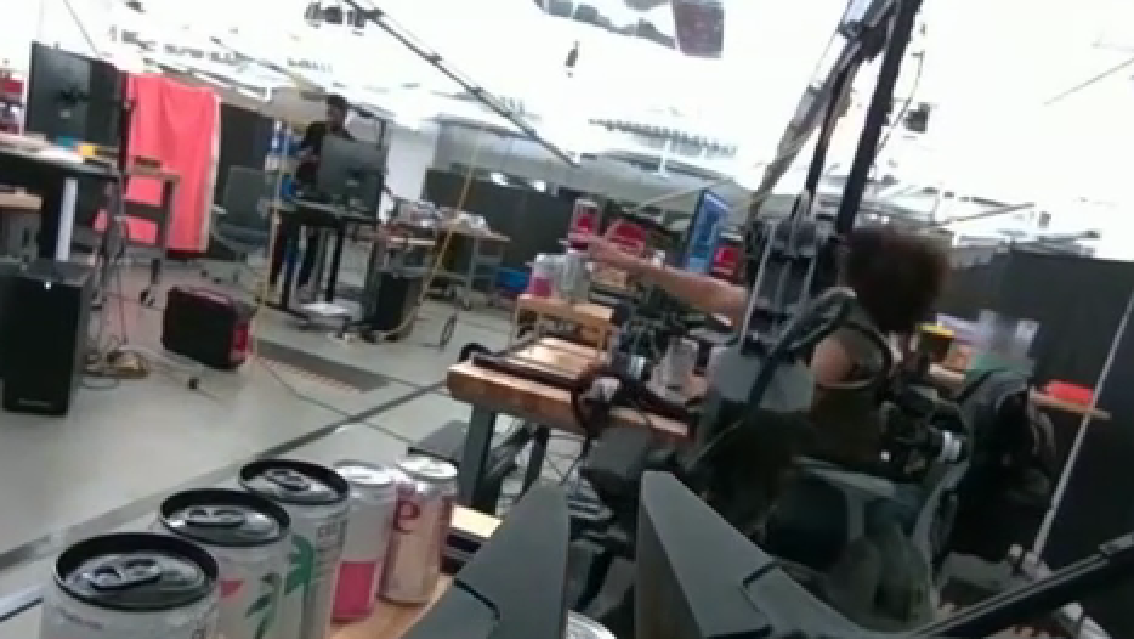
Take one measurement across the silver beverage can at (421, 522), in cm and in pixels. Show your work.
True size ≈ 13.3 cm
Edges: (410, 604), (430, 457)
Size in the image = √((430 − 410)² + (604 − 457)²) = 148 px
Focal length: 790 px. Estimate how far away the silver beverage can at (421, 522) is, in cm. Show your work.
Depth = focal length × true size ÷ size in the image = 790 × 13.3 ÷ 148 = 71.0 cm
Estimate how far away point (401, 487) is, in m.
0.68
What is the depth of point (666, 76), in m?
5.18
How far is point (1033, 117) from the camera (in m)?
4.73
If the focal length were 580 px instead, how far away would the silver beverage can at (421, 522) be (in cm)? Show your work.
Depth = focal length × true size ÷ size in the image = 580 × 13.3 ÷ 148 = 52.1 cm
